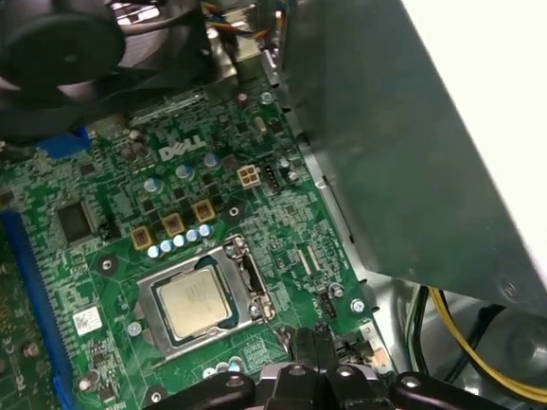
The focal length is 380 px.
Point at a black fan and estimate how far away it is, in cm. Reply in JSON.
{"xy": [65, 66], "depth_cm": 12.6}
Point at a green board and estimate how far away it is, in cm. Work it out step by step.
Position in the image: (284, 222)
Edges: (51, 302), (319, 192)
Size in pixels = √((319 − 51)² + (302 − 192)²) = 290 px
Actual size ≈ 15.9 cm
Depth = focal length × actual size / size in pixels = 380 × 15.9 / 290 = 20.8 cm
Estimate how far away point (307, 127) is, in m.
0.22
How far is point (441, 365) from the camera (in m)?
0.22
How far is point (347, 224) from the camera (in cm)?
22.4
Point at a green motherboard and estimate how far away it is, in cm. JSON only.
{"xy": [183, 237], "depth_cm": 20.4}
